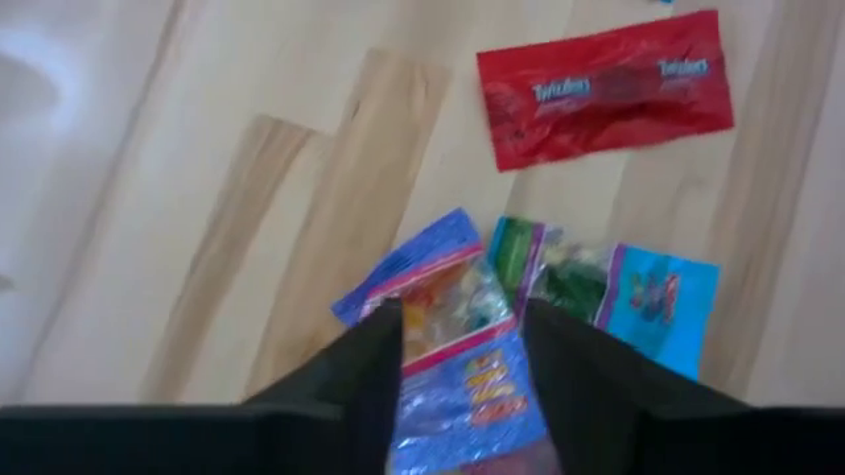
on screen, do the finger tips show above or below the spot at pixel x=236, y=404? above
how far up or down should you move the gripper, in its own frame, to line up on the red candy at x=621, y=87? 0.055 meters up
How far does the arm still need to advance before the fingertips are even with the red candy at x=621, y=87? 0.107 meters
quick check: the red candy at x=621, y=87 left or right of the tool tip right
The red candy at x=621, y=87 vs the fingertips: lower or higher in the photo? higher
